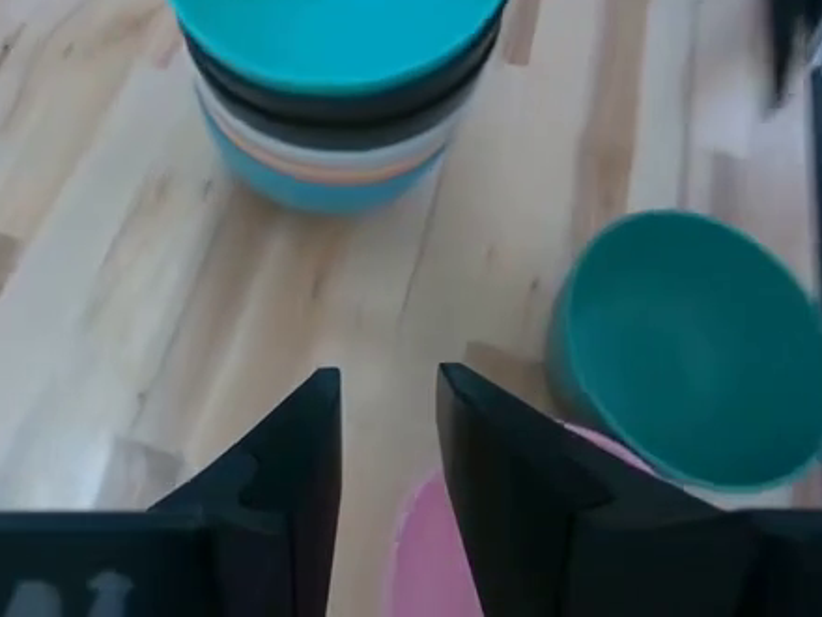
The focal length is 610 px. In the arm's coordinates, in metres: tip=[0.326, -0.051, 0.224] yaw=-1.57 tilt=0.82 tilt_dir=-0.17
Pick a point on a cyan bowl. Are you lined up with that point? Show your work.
Cyan bowl: pixel (331, 19)
Where the gripper would land if it went straight down: (276, 515)
Offset right in the picture ≈ 0.002 m
Offset up in the picture ≈ 0.175 m
Picture right, in the arm's axes = (cos(yaw), sin(yaw)) = (cos(-1.57), sin(-1.57)) = (0.001, -1.000)
Picture up, in the arm's axes = (-sin(yaw), cos(yaw)) = (1.000, 0.001)
Move = offset right × picture right + offset up × picture up = 0.002 × (0.001, -1.000) + 0.175 × (1.000, 0.001) = (0.175, -0.002) m
Goal = tip + move = (0.326, -0.051) + (0.175, -0.002) = (0.501, -0.053) m
Distance to move = √(0.175² + (-0.002)²) = 0.175 m
Lined up (within 0.02 m)? 0.175 ≥ 0.02, so no
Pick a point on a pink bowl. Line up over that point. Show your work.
Pink bowl: pixel (430, 582)
Where the gripper would land if it went straight down: (276, 515)
Offset right in the picture ≈ 0.079 m
Offset up in the picture ≈ -0.032 m
Picture right, in the arm's axes = (cos(yaw), sin(yaw)) = (cos(-1.57), sin(-1.57)) = (0.001, -1.000)
Picture up, in the arm's axes = (-sin(yaw), cos(yaw)) = (1.000, 0.001)
Move = offset right × picture right + offset up × picture up = 0.079 × (0.001, -1.000) + (-0.032) × (1.000, 0.001) = (-0.032, -0.079) m
Goal = tip + move = (0.326, -0.051) + (-0.032, -0.079) = (0.294, -0.130) m
Distance to move = √((-0.032)² + (-0.079)²) = 0.085 m
Lined up already (within 0.02 m)? 0.085 ≥ 0.02, so no
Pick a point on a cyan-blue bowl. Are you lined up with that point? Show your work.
Cyan-blue bowl: pixel (331, 199)
Where the gripper would land if it went straight down: (276, 515)
Offset right in the picture ≈ 0.016 m
Offset up in the picture ≈ 0.144 m
Picture right, in the arm's axes = (cos(yaw), sin(yaw)) = (cos(-1.57), sin(-1.57)) = (0.001, -1.000)
Picture up, in the arm's axes = (-sin(yaw), cos(yaw)) = (1.000, 0.001)
Move = offset right × picture right + offset up × picture up = 0.016 × (0.001, -1.000) + 0.144 × (1.000, 0.001) = (0.144, -0.016) m
Goal = tip + move = (0.326, -0.051) + (0.144, -0.016) = (0.470, -0.067) m
Distance to move = √(0.144² + (-0.016)²) = 0.145 m
Lined up (within 0.02 m)? 0.145 ≥ 0.02, so no
